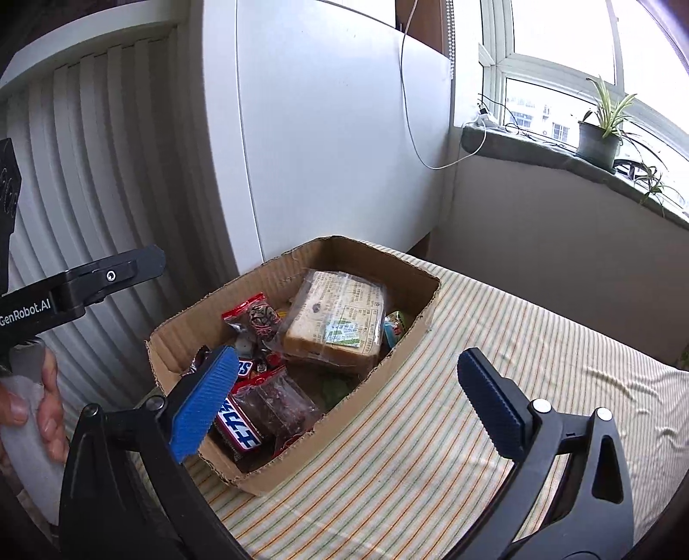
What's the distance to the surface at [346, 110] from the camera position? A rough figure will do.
~0.32 m.
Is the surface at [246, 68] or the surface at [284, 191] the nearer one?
The surface at [246, 68].
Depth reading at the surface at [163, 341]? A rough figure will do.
~0.20 m.
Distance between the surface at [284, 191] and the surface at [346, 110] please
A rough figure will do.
~0.15 m.
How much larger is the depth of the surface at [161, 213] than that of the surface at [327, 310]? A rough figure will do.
~0.06 m.
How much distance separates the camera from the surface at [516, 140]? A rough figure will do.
~0.51 m.
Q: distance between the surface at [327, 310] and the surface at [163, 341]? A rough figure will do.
~0.16 m.
